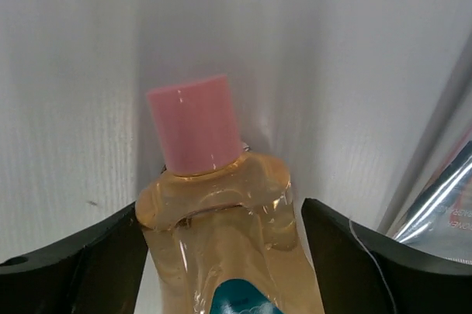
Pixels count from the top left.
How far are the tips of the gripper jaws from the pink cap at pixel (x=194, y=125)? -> 0.055m
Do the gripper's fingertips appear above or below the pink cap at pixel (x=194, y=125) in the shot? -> below
